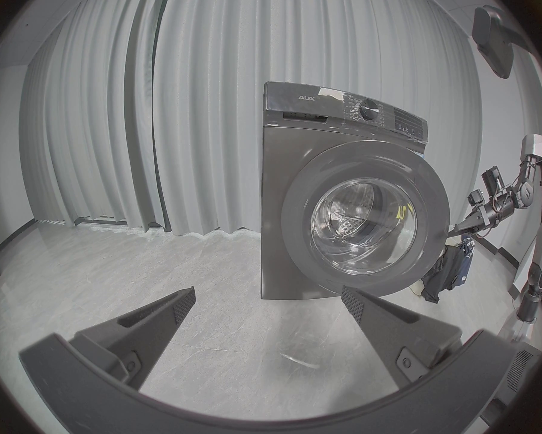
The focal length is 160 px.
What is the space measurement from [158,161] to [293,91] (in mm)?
962

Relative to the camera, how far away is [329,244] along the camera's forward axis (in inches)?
22.63

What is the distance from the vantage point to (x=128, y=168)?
79.8cm

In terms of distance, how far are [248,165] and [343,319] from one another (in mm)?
992

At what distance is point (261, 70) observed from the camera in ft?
2.24

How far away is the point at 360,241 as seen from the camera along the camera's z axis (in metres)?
0.56

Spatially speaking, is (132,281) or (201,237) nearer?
(132,281)

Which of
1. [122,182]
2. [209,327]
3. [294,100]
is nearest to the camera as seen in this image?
[294,100]

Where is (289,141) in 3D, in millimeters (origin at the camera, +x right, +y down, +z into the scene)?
(50, -202, 393)

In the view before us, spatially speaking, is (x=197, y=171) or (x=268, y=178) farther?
(x=197, y=171)

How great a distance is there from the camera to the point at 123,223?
1.09 metres

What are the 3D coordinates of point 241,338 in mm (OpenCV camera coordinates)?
(-113, 480, 524)

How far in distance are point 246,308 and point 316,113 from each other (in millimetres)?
780

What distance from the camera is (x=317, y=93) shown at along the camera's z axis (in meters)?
0.34

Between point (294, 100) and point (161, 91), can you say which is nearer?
point (294, 100)

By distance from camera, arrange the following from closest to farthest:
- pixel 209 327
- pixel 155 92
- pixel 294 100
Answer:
pixel 294 100
pixel 209 327
pixel 155 92

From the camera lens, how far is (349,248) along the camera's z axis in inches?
22.79

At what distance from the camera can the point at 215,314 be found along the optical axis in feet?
1.98

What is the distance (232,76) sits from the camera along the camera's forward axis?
0.71 m

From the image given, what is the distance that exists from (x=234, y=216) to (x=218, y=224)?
0.15 metres

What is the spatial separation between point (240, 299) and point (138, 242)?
0.96 m

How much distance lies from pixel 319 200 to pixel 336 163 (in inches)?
4.63

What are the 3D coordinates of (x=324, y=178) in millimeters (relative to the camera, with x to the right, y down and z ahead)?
(151, -109, 424)
